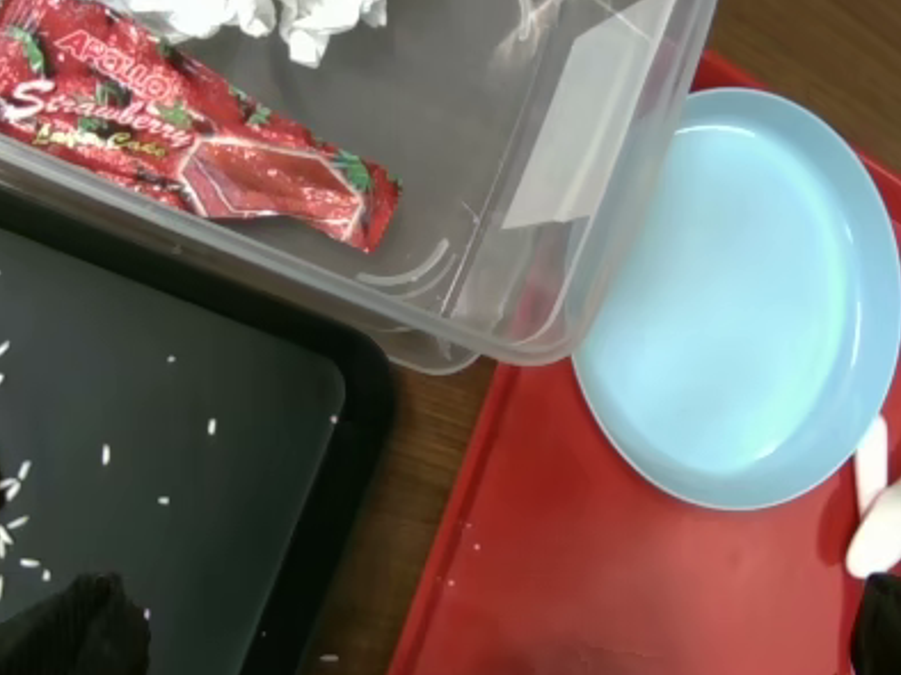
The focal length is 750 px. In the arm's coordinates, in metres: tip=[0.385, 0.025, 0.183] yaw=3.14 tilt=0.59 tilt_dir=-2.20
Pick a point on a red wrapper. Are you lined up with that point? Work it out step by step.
Red wrapper: at (78, 85)
Going straight down, the gripper lands at: (307, 446)
Error right in the image: about -0.075 m
Error up in the image: about 0.119 m
Image right, in the arm's axes = (cos(yaw), sin(yaw)) = (cos(3.14), sin(3.14)) = (-1.000, 0.002)
Image up, in the arm's axes = (-sin(yaw), cos(yaw)) = (-0.002, -1.000)
Move = error right * image right + error up * image up = -0.075 * (-1.000, 0.002) + 0.119 * (-0.002, -1.000) = (0.075, -0.119) m
New position = tip + move = (0.385, 0.025) + (0.075, -0.119) = (0.460, -0.094) m
Distance to move = sqrt(0.075^2 + (-0.119)^2) = 0.141 m
Lined up (within 0.02 m)? 0.141 >= 0.02, so no
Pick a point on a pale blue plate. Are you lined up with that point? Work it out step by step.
Pale blue plate: at (735, 360)
Going straight down, the gripper lands at: (307, 446)
Error right in the image: about 0.193 m
Error up in the image: about 0.033 m
Image right, in the arm's axes = (cos(yaw), sin(yaw)) = (cos(3.14), sin(3.14)) = (-1.000, 0.002)
Image up, in the arm's axes = (-sin(yaw), cos(yaw)) = (-0.002, -1.000)
Move = error right * image right + error up * image up = 0.193 * (-1.000, 0.002) + 0.033 * (-0.002, -1.000) = (-0.193, -0.033) m
New position = tip + move = (0.385, 0.025) + (-0.193, -0.033) = (0.192, -0.008) m
Distance to move = sqrt((-0.193)^2 + (-0.033)^2) = 0.196 m
Lined up (within 0.02 m)? 0.196 >= 0.02, so no
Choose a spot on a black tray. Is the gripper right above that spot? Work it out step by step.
Black tray: at (227, 554)
Going straight down, the gripper lands at: (307, 446)
Error right in the image: about -0.028 m
Error up in the image: about -0.038 m
Image right, in the arm's axes = (cos(yaw), sin(yaw)) = (cos(3.14), sin(3.14)) = (-1.000, 0.002)
Image up, in the arm's axes = (-sin(yaw), cos(yaw)) = (-0.002, -1.000)
Move = error right * image right + error up * image up = -0.028 * (-1.000, 0.002) + (-0.038) * (-0.002, -1.000) = (0.028, 0.038) m
New position = tip + move = (0.385, 0.025) + (0.028, 0.038) = (0.413, 0.063) m
Distance to move = sqrt(0.028^2 + 0.038^2) = 0.047 m
Lined up (within 0.02 m)? 0.047 >= 0.02, so no
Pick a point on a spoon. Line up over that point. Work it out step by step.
Spoon: at (881, 541)
Going straight down, the gripper lands at: (307, 446)
Error right in the image: about 0.275 m
Error up in the image: about -0.056 m
Image right, in the arm's axes = (cos(yaw), sin(yaw)) = (cos(3.14), sin(3.14)) = (-1.000, 0.002)
Image up, in the arm's axes = (-sin(yaw), cos(yaw)) = (-0.002, -1.000)
Move = error right * image right + error up * image up = 0.275 * (-1.000, 0.002) + (-0.056) * (-0.002, -1.000) = (-0.275, 0.057) m
New position = tip + move = (0.385, 0.025) + (-0.275, 0.057) = (0.110, 0.082) m
Distance to move = sqrt((-0.275)^2 + 0.057^2) = 0.281 m
Lined up before the move (within 0.02 m)? 0.281 >= 0.02, so no
